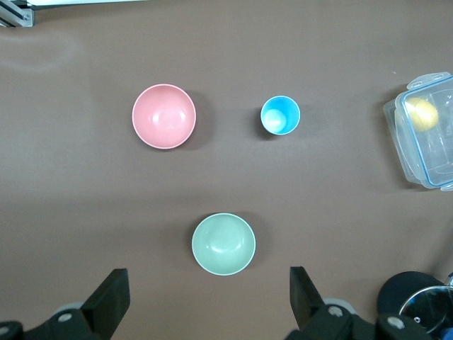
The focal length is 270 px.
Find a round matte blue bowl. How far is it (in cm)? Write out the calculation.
Pixel: (280, 112)
Edges: (280, 95), (280, 134)
Apparent span = 134 - 95 = 39 px
Physical span ≈ 8.5 cm
Depth = focal length · physical span / apparent span = 270 · 8.5 / 39 = 58.8 cm
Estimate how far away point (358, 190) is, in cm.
61.7
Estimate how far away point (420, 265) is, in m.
0.620
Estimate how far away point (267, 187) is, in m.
0.624
